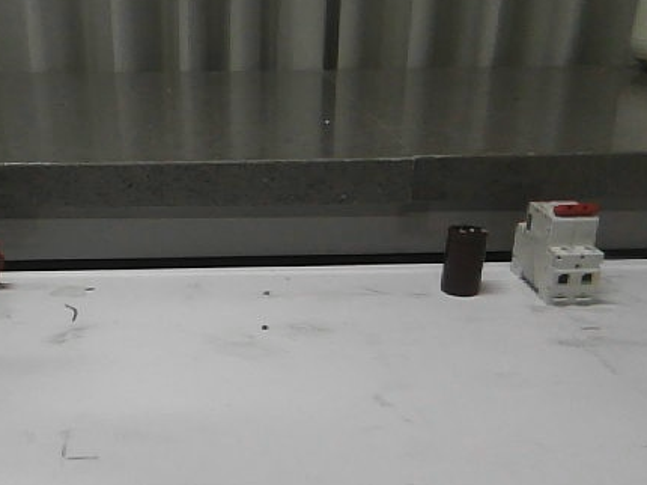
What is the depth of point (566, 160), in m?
0.622
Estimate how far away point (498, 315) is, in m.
0.563
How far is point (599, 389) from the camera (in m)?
0.460
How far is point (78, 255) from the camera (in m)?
0.663
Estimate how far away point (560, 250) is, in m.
0.563
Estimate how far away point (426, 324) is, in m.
0.549
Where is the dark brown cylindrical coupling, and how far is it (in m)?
(462, 271), 0.579 m
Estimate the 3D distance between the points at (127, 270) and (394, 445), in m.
0.321
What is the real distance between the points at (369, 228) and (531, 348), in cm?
19.4
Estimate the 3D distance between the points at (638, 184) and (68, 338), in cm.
48.9
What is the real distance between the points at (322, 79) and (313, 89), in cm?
2.3
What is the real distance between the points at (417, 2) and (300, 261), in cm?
72.6
